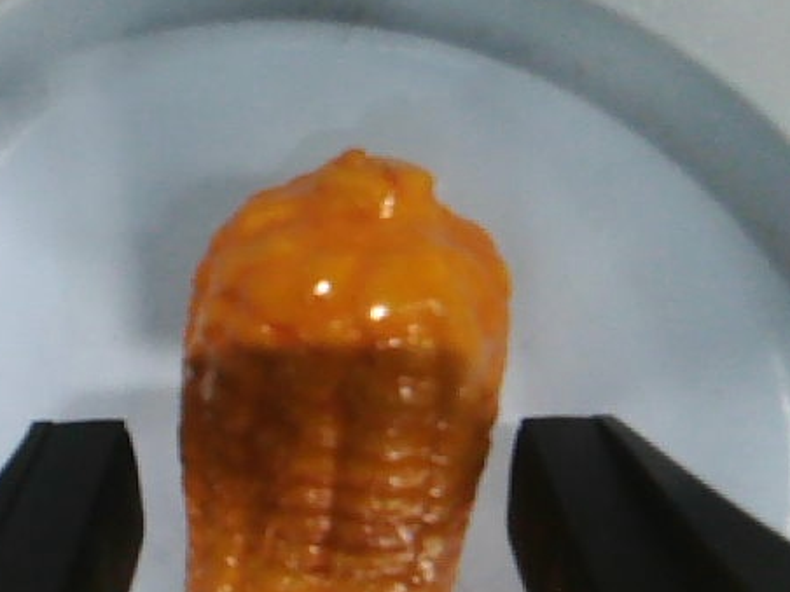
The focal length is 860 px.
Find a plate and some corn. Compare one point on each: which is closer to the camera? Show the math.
Plate: at (20, 220), depth ~ 14.6 cm
Corn: at (346, 336), depth ~ 10.3 cm
Compare the depths: 10.3 < 14.6
Closer: corn
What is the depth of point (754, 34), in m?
0.119
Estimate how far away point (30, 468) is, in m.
0.100
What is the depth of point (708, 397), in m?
0.135
